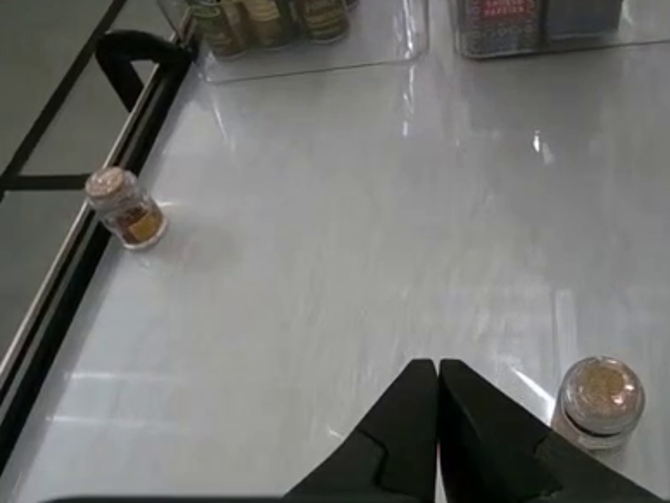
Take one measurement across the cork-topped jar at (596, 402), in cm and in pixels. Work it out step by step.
Physical size ≈ 3.7 cm
Edges: (562, 385), (636, 422)
Size in pixels = √((636 − 562)² + (422 − 385)²) = 83 px
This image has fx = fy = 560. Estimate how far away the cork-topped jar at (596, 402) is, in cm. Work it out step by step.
Depth = focal length × physical size / size in pixels = 560 × 3.7 / 83 = 25.0 cm
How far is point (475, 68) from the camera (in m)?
0.498
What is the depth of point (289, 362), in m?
0.369
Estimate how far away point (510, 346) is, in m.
0.349
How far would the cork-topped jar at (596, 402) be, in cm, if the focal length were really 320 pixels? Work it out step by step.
Depth = focal length × physical size / size in pixels = 320 × 3.7 / 83 = 14.3 cm
